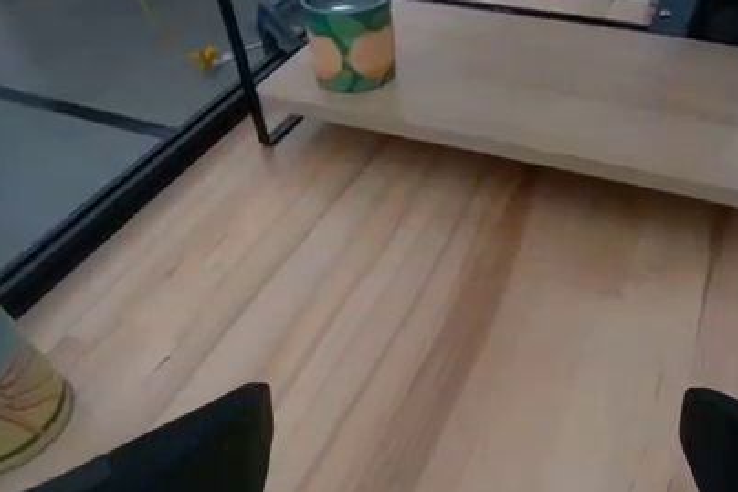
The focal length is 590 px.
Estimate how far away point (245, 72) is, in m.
0.44
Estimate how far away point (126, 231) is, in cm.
41.7
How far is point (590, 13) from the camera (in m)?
0.62
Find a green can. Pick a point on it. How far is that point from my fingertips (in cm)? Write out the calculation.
Where the fingertips would meet: pixel (491, 421), depth ≈ 11.0 cm
Green can: pixel (357, 74), depth ≈ 43.4 cm
Forward = object depth - fingertip depth = 43.4 - 11.0 = 32.4 cm
Right of the fingertips ≈ -6.9 cm
Down from the fingertips ≈ -19.8 cm
Total distance = sqrt(forward^2 + right^2 + down^2) = sqrt(32.4^2 + (-6.9)^2 + (-19.8)^2) = 38.6 cm
